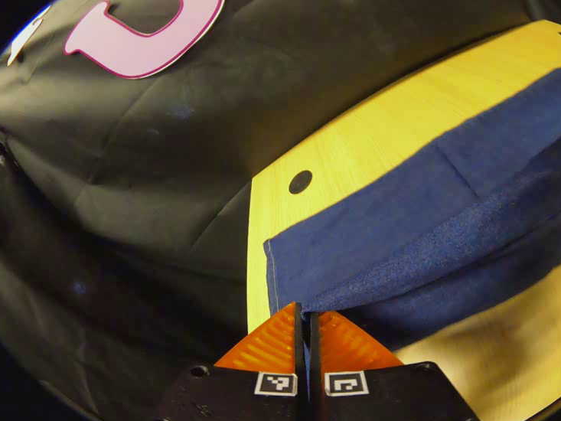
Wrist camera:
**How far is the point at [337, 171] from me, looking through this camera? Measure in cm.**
That's 41.3 cm.

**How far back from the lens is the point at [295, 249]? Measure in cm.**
Somewhere near 36.3 cm.

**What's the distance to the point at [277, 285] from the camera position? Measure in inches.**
I'd say 13.7 in.

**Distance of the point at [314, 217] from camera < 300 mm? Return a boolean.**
false

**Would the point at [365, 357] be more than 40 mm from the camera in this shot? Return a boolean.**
true

